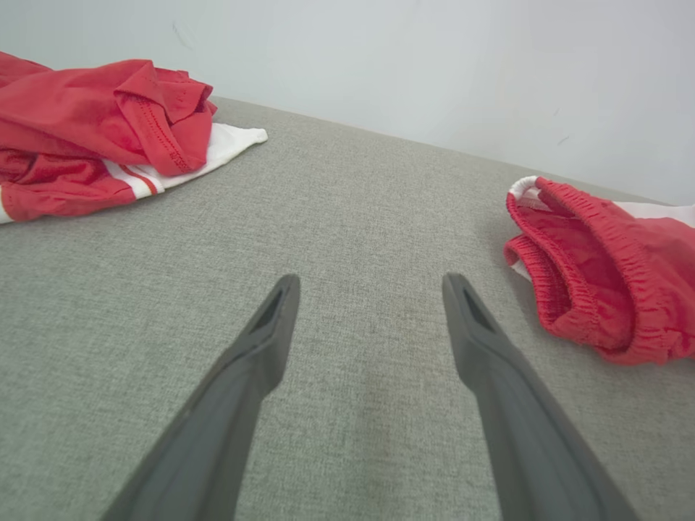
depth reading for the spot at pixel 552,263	19.6 centimetres
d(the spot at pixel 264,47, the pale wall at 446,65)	25.4 centimetres
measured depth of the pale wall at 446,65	48.6 centimetres
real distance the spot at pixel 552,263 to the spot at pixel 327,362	14.0 centimetres
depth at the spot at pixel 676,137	49.5 centimetres
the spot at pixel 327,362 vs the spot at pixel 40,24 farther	the spot at pixel 40,24
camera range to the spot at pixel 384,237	23.2 centimetres
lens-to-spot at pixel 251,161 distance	28.3 centimetres
